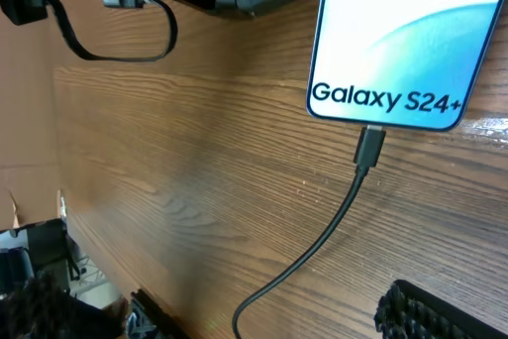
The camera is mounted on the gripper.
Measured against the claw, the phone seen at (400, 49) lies right.
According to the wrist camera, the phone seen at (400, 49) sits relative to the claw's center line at 6.4 centimeters up.
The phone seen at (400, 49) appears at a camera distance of 14.9 centimeters.
